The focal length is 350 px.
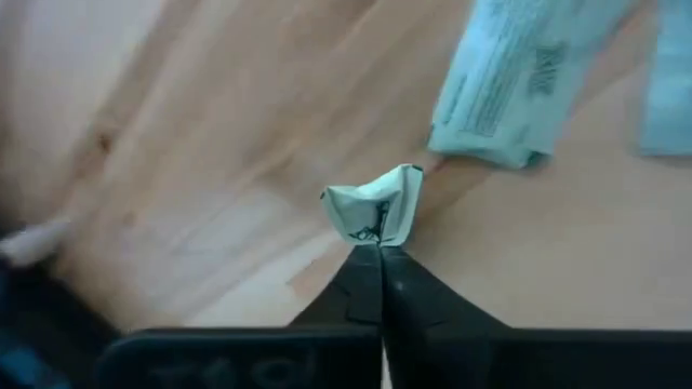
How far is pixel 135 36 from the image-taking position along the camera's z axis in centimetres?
10.4

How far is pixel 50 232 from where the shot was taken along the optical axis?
14.1 centimetres

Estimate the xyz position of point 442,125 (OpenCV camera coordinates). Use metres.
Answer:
(0.026, -0.020, 0.098)

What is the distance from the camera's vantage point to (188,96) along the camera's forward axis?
109mm

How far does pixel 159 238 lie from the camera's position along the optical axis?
0.434ft

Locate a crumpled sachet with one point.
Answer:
(376,211)

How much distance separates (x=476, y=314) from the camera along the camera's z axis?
62 mm

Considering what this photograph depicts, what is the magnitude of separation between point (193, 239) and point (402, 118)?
3.45 inches

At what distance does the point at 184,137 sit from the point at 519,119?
0.102 m

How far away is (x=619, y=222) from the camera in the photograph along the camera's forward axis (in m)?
0.101

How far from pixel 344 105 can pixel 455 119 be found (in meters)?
0.032

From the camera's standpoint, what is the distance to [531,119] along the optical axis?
94 millimetres

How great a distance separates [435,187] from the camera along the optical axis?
0.107 meters

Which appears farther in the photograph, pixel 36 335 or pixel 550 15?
pixel 36 335

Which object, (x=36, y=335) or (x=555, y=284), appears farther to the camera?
(x=36, y=335)

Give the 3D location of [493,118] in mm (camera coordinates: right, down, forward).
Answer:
(39, -22, 94)

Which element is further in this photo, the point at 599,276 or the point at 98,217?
the point at 98,217

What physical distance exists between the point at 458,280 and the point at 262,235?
6.9 centimetres
